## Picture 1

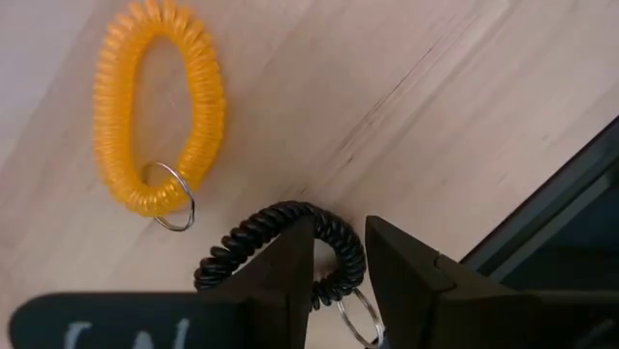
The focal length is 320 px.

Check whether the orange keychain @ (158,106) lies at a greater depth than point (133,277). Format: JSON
{"answer": false}
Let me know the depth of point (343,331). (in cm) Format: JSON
{"answer_cm": 12.4}
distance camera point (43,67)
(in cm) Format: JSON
{"answer_cm": 8.7}
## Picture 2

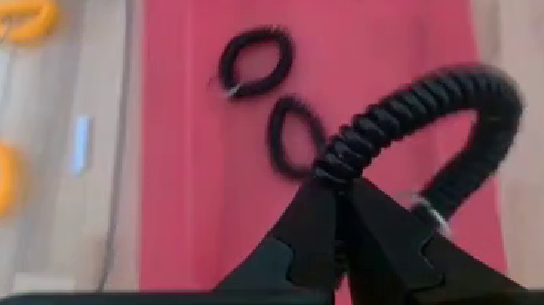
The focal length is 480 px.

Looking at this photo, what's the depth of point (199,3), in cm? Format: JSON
{"answer_cm": 34.3}
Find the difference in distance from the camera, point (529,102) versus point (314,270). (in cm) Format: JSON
{"answer_cm": 24.8}
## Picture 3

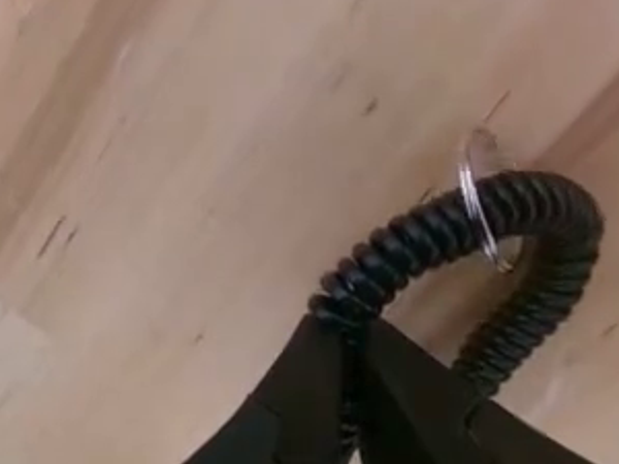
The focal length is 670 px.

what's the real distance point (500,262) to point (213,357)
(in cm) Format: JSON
{"answer_cm": 5.8}
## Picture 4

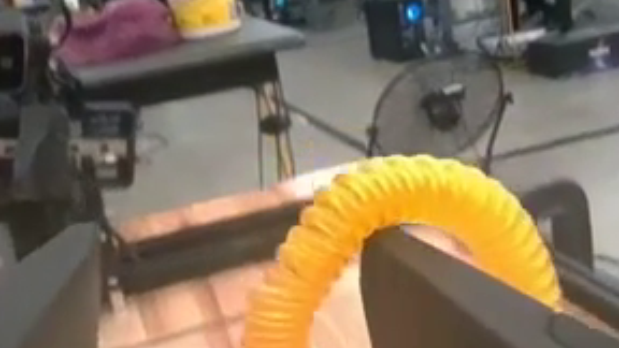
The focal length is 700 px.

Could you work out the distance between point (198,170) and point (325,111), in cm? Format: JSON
{"answer_cm": 103.8}
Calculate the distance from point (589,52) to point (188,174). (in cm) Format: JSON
{"answer_cm": 227.0}
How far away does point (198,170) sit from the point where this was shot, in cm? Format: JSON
{"answer_cm": 328.3}
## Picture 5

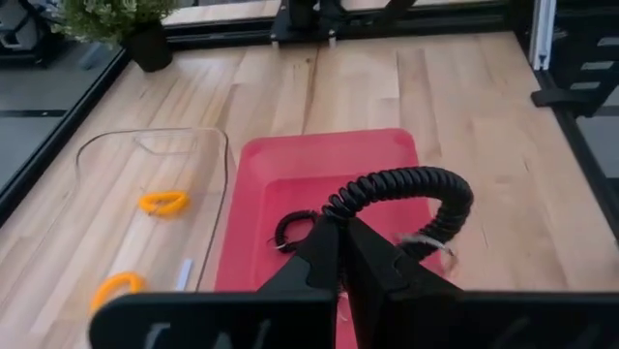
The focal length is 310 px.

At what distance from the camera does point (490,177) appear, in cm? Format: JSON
{"answer_cm": 36.7}
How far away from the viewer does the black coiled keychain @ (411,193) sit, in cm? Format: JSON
{"answer_cm": 10.6}
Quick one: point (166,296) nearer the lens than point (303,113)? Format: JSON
{"answer": true}
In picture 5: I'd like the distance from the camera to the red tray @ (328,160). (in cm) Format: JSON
{"answer_cm": 37.8}
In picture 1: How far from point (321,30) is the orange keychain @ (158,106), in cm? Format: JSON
{"answer_cm": 5.1}
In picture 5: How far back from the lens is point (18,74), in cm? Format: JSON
{"answer_cm": 265.6}
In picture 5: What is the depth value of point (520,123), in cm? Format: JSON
{"answer_cm": 41.4}
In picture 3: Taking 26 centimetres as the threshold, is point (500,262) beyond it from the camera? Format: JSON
{"answer": false}
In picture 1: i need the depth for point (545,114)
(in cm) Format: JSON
{"answer_cm": 9.9}
